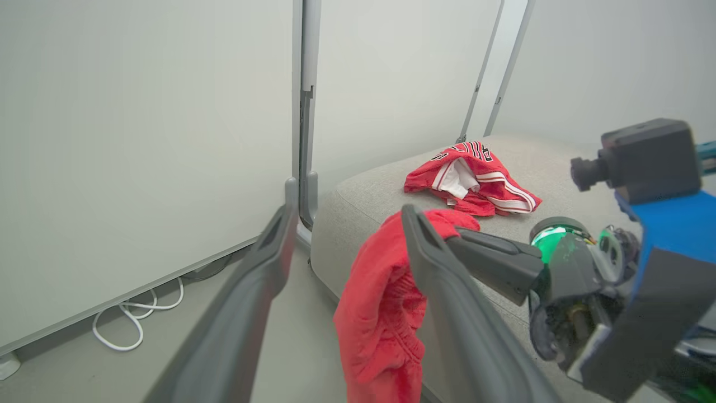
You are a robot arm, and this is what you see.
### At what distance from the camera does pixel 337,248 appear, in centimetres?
55.5

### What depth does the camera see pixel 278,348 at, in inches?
23.7

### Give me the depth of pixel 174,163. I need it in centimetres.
55.6

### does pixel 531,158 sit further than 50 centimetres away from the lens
Yes.

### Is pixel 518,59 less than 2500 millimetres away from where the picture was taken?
Yes.

